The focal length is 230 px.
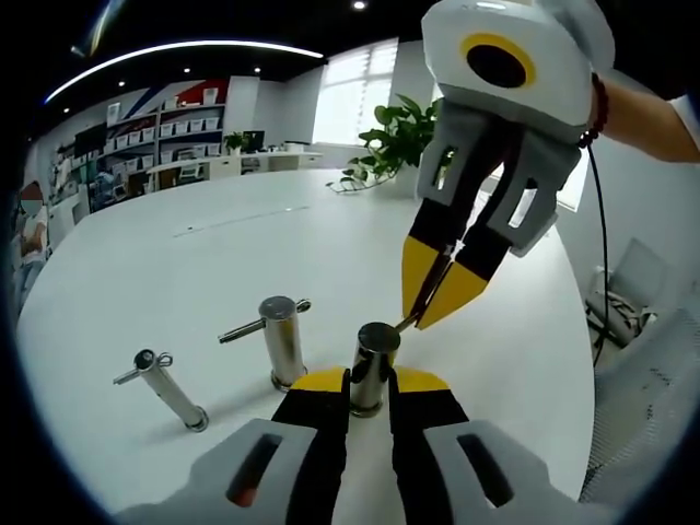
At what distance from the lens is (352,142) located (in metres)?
3.262

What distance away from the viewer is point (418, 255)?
0.135 meters

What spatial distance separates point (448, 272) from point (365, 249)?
0.215 metres

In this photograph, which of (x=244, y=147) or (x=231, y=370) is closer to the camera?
(x=231, y=370)

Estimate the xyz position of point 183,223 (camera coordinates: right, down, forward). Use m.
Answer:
(-0.351, -0.083, 0.343)

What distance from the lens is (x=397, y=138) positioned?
0.657m

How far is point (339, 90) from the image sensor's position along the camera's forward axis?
3.165 meters

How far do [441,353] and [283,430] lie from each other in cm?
15.3

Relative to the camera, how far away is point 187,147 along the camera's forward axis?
10.815ft

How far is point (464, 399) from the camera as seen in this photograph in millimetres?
138

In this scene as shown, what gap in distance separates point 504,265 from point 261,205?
1.692ft

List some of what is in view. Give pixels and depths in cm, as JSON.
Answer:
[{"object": "short upright steel pin", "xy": [377, 345], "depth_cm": 9.8}]

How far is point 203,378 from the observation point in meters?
0.120

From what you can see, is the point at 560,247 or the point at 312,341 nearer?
the point at 312,341

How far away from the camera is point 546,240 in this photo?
2.083 feet

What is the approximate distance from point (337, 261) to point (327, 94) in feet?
14.695

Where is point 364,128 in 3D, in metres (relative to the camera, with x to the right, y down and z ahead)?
(0.012, -2.057, 3.021)

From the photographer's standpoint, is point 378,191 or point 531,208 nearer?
point 531,208
